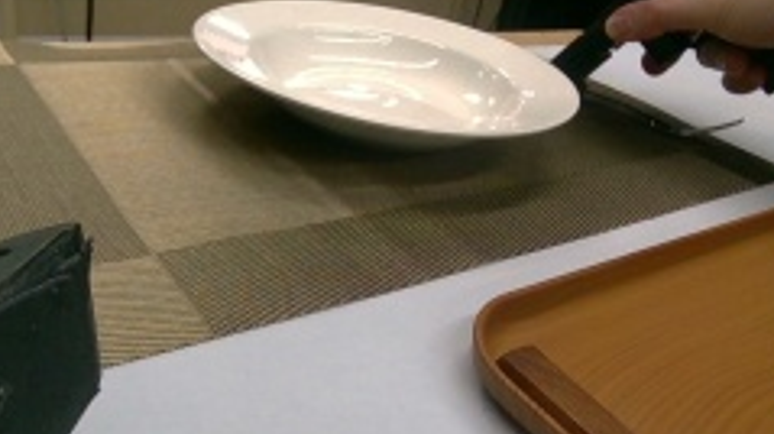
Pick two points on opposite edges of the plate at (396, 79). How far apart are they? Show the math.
True span ≈ 19.6 cm
Edge pixels: (196, 38), (571, 113)
Span in pixels = √((571 - 196)² + (113 - 38)²) = 382 px
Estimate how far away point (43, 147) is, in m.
0.31
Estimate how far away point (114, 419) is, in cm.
18.5
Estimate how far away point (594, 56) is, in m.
0.47
